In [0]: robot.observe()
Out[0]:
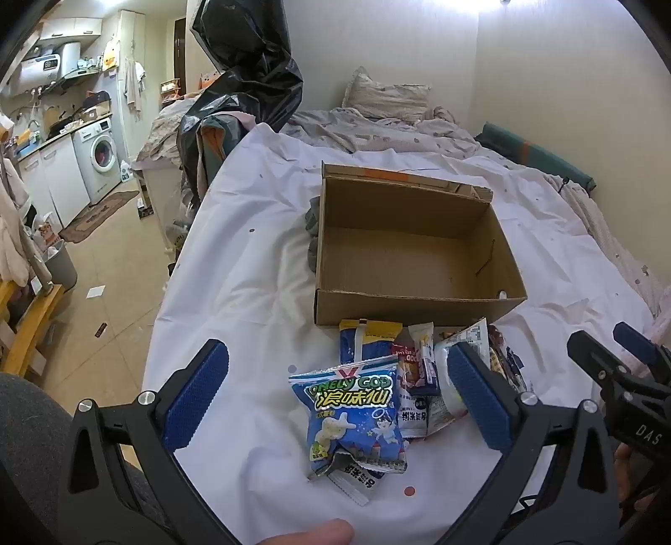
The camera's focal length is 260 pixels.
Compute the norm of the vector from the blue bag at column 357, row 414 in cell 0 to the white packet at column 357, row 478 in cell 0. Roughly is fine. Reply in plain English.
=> The distance of the blue bag at column 357, row 414 in cell 0 from the white packet at column 357, row 478 in cell 0 is about 7 cm.
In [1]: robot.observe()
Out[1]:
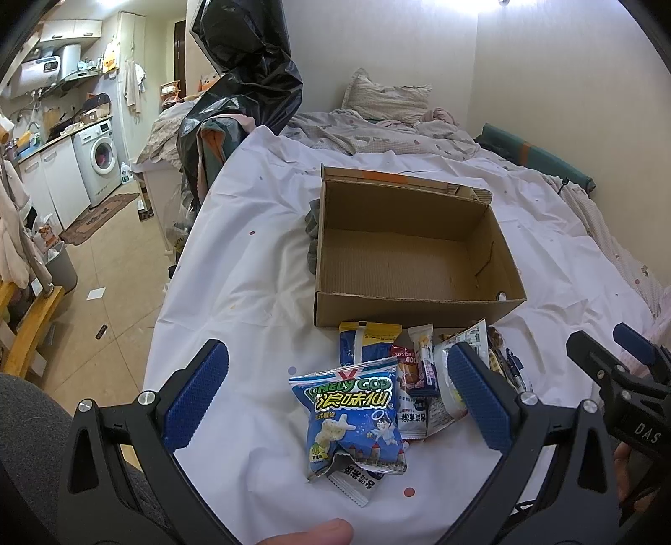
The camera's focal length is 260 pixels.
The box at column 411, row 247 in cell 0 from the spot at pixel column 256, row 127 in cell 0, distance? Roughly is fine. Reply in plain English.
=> The 3D distance between the box at column 411, row 247 in cell 0 and the spot at pixel column 256, row 127 in cell 0 comes to 52 cm.
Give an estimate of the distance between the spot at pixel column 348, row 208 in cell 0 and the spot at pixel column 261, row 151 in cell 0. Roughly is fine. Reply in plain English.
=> The vector from the spot at pixel column 348, row 208 in cell 0 to the spot at pixel column 261, row 151 in cell 0 has a length of 35 cm.
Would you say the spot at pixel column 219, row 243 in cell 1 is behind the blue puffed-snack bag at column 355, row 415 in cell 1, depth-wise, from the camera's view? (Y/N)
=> Y.
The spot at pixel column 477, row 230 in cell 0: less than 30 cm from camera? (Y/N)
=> N.
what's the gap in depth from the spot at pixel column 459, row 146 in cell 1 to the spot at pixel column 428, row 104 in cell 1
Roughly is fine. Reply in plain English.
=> The spot at pixel column 428, row 104 in cell 1 is farther from the camera than the spot at pixel column 459, row 146 in cell 1 by 43 cm.
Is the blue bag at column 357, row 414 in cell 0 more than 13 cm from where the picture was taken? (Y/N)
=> Y.
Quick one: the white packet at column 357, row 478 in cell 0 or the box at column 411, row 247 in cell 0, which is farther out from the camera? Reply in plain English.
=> Checking the box at column 411, row 247 in cell 0 against the white packet at column 357, row 478 in cell 0, the farther from the camera turns out to be the box.
